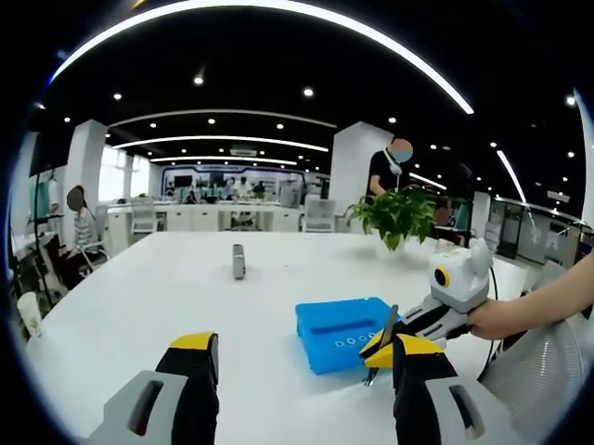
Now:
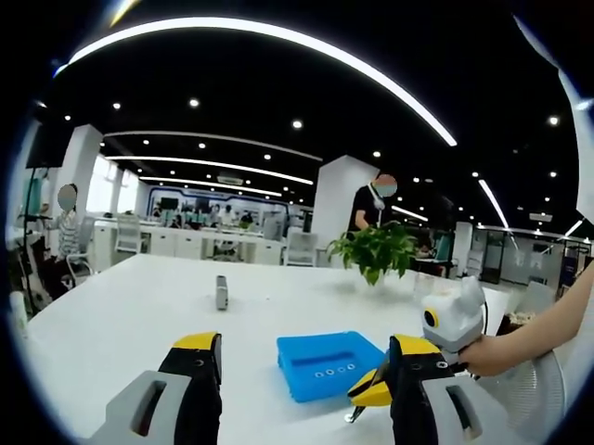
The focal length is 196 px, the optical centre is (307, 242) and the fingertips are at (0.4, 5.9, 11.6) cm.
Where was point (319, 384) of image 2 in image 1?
[339, 354]
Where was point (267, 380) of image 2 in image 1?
[287, 349]
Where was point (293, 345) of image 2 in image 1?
[313, 312]
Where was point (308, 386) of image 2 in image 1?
[328, 356]
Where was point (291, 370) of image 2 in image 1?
[311, 339]
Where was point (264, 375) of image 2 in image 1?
[284, 343]
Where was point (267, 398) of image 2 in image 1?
[285, 369]
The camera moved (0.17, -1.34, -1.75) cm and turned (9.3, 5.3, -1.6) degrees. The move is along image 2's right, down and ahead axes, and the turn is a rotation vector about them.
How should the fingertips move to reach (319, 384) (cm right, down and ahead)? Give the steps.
Same point in image 1: (339, 354)
Lens distortion: too large to triangulate
Depth by eye: about 21.2 cm
Right of the camera: about 1.6 cm
Down from the camera: about 19.0 cm
Offset = (right, down, depth) - fingertips = (1.6, 19.0, 21.2) - (0.4, 5.9, 11.6) = (1.2, 13.1, 9.6) cm
Is that point where the fingertips would close? no
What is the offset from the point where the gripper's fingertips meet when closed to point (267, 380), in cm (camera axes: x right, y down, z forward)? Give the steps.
Same point in image 1: (287, 349)
Lens distortion: too large to triangulate
Depth by eye: about 25.1 cm
Right of the camera: about -6.4 cm
Down from the camera: about 22.0 cm
Offset = (right, down, depth) - fingertips = (-6.4, 22.0, 25.1) - (0.4, 5.9, 11.6) = (-6.8, 16.1, 13.5) cm
Is that point where the fingertips would close? no
